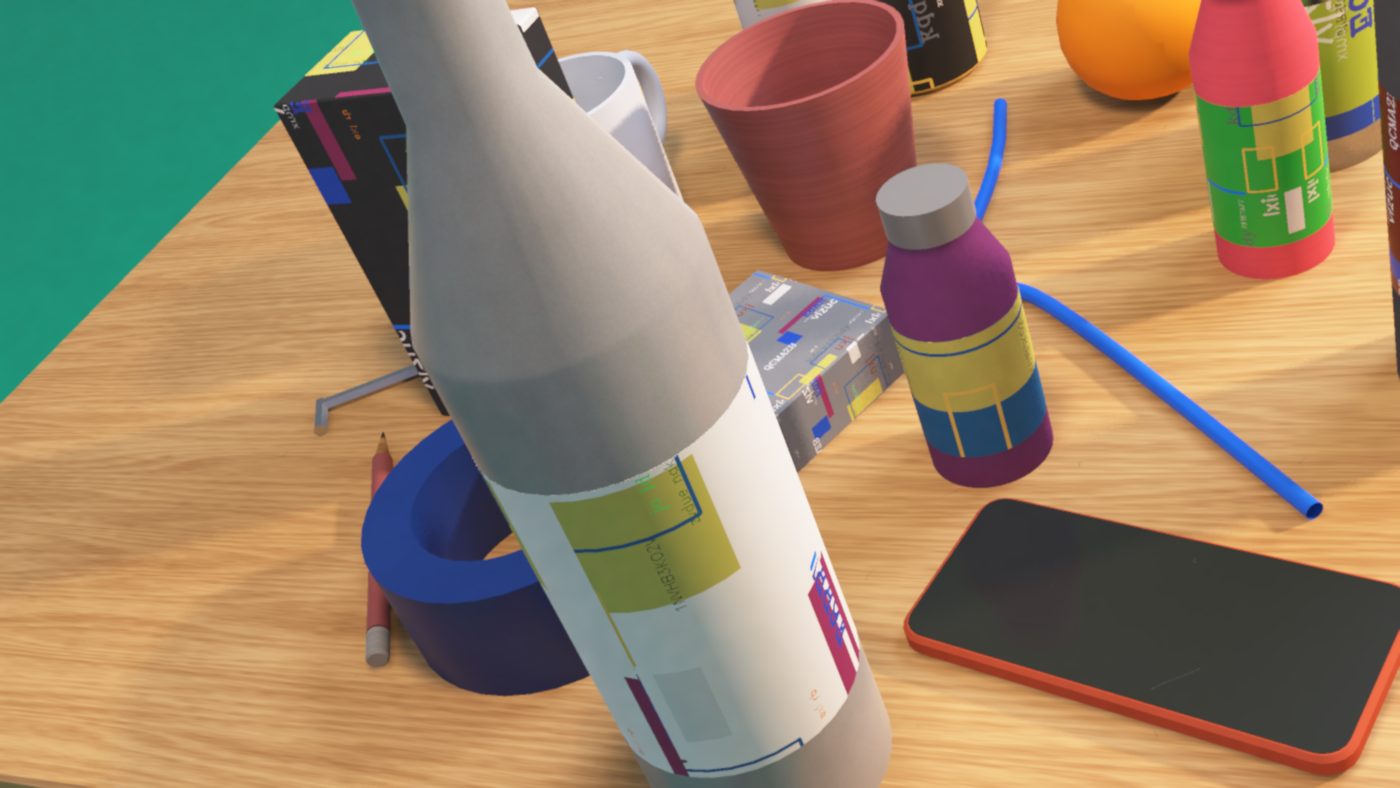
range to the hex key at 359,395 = 28.4 inches
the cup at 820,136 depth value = 24.6 inches
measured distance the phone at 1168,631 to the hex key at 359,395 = 15.9 inches
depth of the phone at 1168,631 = 18.0 inches
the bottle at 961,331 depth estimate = 19.7 inches
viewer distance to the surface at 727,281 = 27.6 inches
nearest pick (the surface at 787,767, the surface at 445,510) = the surface at 787,767
